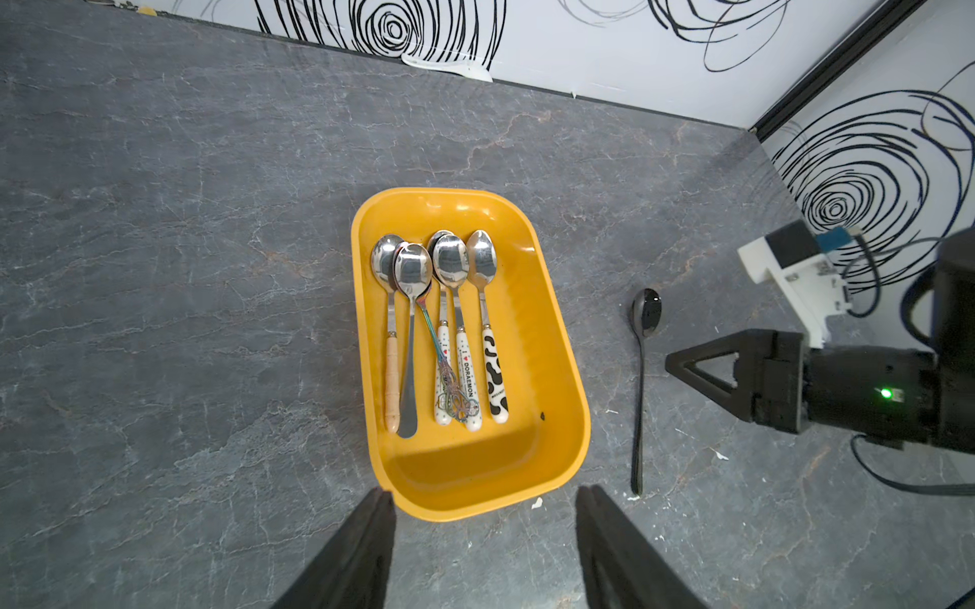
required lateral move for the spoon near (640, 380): Right.
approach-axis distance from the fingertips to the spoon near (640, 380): 0.239 metres.
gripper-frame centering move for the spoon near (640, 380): 0.172 metres right, 0.149 metres down.
